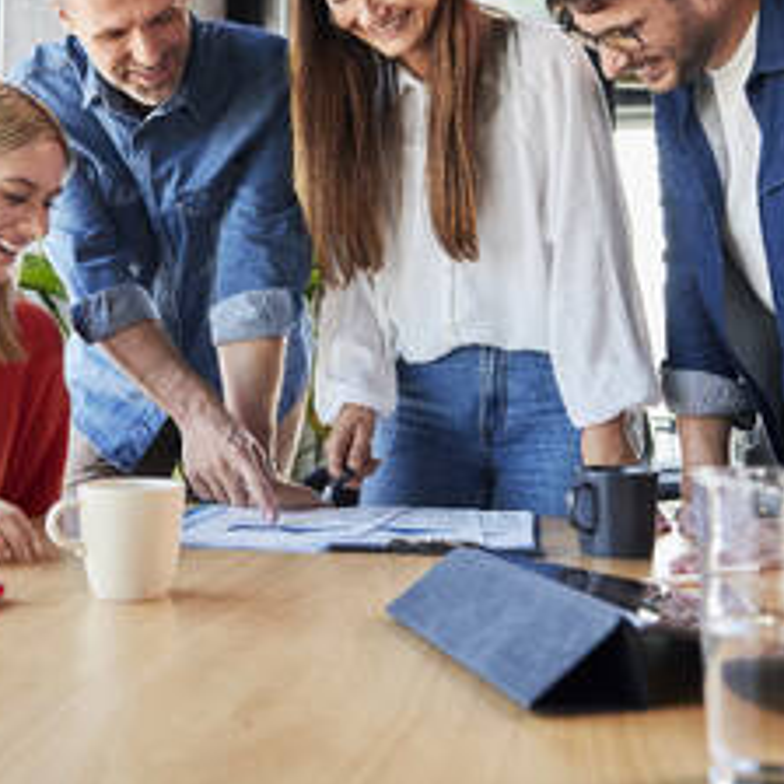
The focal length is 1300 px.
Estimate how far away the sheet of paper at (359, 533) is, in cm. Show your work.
Edge pixels: (181, 528), (537, 531)
Real size across the line of sight ~ 35.7 cm
Size in the image = sqrt((537 - 181)**2 + (531 - 528)**2) = 356 px
Depth = focal length * real size / size in the image = 1300 * 35.7 / 356 = 130.4 cm
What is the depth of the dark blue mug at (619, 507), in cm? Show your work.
Edge pixels: (618, 467), (618, 560)
Real size across the line of sight ~ 8.3 cm
Size in the image = 560 - 467 = 93 px
Depth = focal length * real size / size in the image = 1300 * 8.3 / 93 = 116.0 cm
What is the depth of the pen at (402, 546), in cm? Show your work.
Edge pixels: (328, 547), (479, 547)
Real size across the line of sight ~ 13.7 cm
Size in the image = 479 - 328 = 151 px
Depth = focal length * real size / size in the image = 1300 * 13.7 / 151 = 117.9 cm
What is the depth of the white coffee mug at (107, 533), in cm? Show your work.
Edge pixels: (45, 531), (182, 531)
Real size across the line of sight ~ 10.4 cm
Size in the image = 182 - 45 = 137 px
Depth = focal length * real size / size in the image = 1300 * 10.4 / 137 = 98.7 cm
